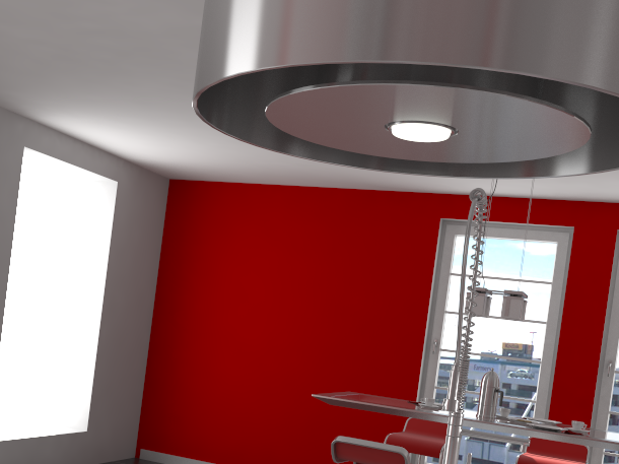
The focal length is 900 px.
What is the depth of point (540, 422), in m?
5.31
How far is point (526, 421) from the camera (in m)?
5.08
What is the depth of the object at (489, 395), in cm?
517.6
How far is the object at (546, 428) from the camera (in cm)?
482.2
